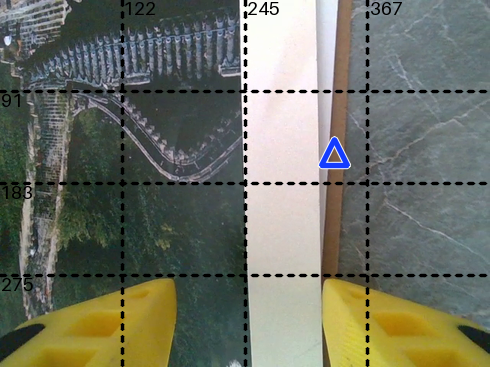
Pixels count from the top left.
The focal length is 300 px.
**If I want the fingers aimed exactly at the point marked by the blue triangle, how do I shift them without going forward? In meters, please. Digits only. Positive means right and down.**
0.027, -0.039

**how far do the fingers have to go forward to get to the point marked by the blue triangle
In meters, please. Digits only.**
0.021

